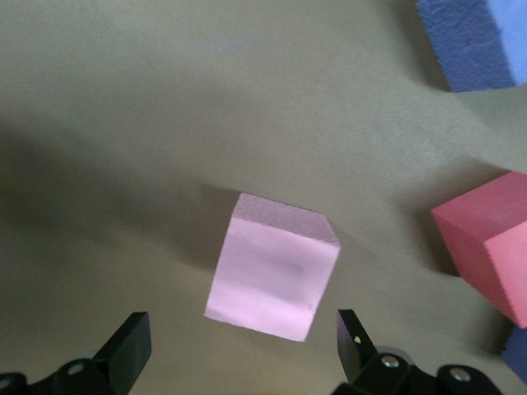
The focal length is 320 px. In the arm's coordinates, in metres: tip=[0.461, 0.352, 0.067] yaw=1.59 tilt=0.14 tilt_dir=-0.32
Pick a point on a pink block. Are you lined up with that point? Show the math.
Pink block: pixel (273, 277)
Where the gripper would land: (246, 303)
Error right in the image ~ 0.015 m
Error up in the image ~ 0.016 m
Image right, in the arm's axes = (cos(yaw), sin(yaw)) = (cos(1.59), sin(1.59)) = (-0.019, 1.000)
Image up, in the arm's axes = (-sin(yaw), cos(yaw)) = (-1.000, -0.019)
Move = error right * image right + error up * image up = 0.015 * (-0.019, 1.000) + 0.016 * (-1.000, -0.019) = (-0.016, 0.015) m
New position = tip + move = (0.461, 0.352) + (-0.016, 0.015) = (0.445, 0.367) m
Distance to move = sqrt((-0.016)**2 + 0.015**2) = 0.022 m
Lined up (within 0.02 m)? 0.022 >= 0.02, so no
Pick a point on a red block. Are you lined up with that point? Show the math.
Red block: pixel (487, 246)
Where the gripper would land: (246, 303)
Error right in the image ~ 0.128 m
Error up in the image ~ 0.032 m
Image right, in the arm's axes = (cos(yaw), sin(yaw)) = (cos(1.59), sin(1.59)) = (-0.019, 1.000)
Image up, in the arm's axes = (-sin(yaw), cos(yaw)) = (-1.000, -0.019)
Move = error right * image right + error up * image up = 0.128 * (-0.019, 1.000) + 0.032 * (-1.000, -0.019) = (-0.034, 0.127) m
New position = tip + move = (0.461, 0.352) + (-0.034, 0.127) = (0.427, 0.479) m
Distance to move = sqrt((-0.034)**2 + 0.127**2) = 0.131 m
Lined up (within 0.02 m)? 0.131 >= 0.02, so no
